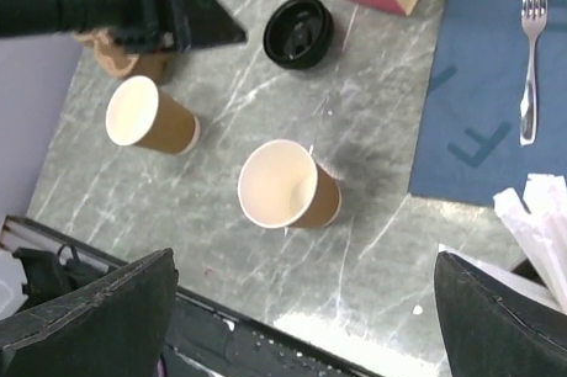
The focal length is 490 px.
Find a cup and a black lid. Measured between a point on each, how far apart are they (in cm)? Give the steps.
Cup: pixel (144, 117), depth ≈ 58.0 cm
Black lid: pixel (298, 33), depth ≈ 59.3 cm
Gap across the image ≈ 21.2 cm
Depth gap = 59.3 − 58.0 = 1.3 cm
Total distance = √(gap across the image² + depth gap²) = √(21.2² + 1.3²) = 21.2 cm
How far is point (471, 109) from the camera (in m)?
0.482
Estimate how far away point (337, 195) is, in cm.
52.3
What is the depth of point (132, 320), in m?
0.116
